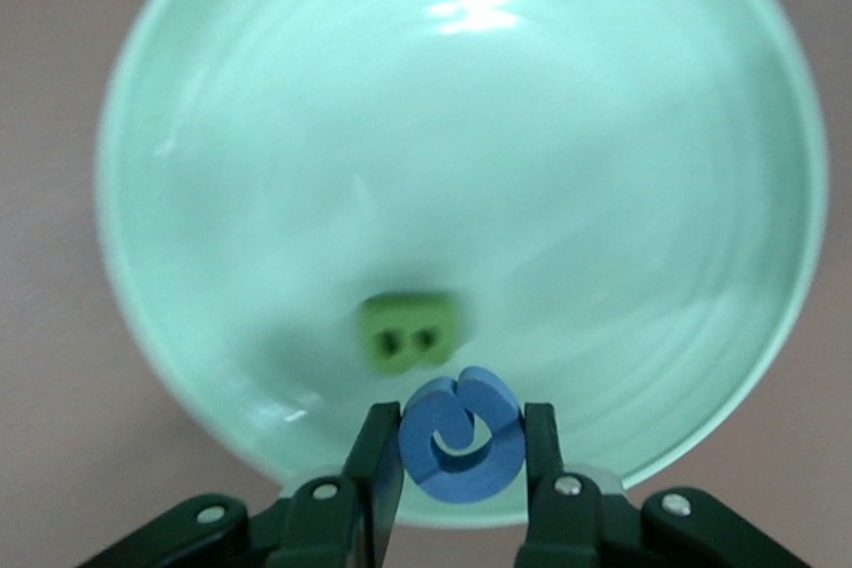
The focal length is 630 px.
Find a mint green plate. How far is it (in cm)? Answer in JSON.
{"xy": [471, 68], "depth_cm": 18.2}
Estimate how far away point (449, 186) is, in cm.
19.2
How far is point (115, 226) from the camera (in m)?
0.168
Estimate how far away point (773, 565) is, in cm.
9.2
